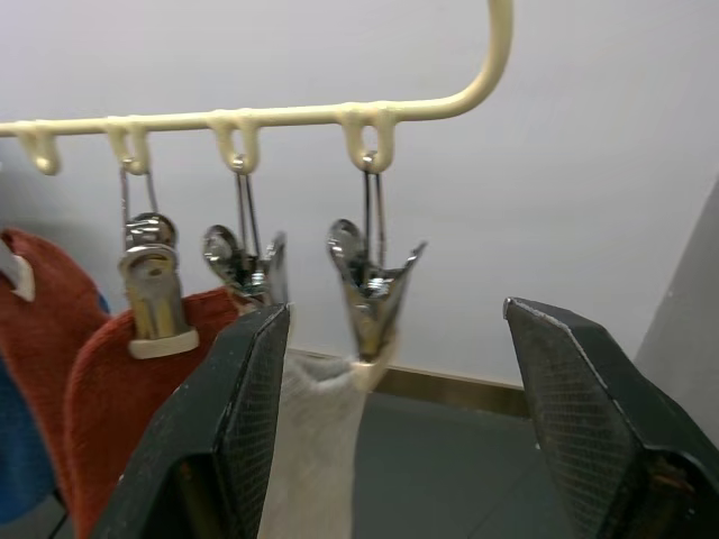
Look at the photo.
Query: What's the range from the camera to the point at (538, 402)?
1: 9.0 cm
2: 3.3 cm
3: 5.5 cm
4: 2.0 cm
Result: 1
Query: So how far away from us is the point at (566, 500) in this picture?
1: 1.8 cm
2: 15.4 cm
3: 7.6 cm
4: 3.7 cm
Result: 3
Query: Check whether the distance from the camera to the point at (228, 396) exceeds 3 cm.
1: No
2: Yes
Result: 2
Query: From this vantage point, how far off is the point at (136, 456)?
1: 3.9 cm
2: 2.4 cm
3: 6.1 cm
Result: 3
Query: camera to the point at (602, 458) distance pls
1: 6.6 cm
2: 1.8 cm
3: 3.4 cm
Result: 1
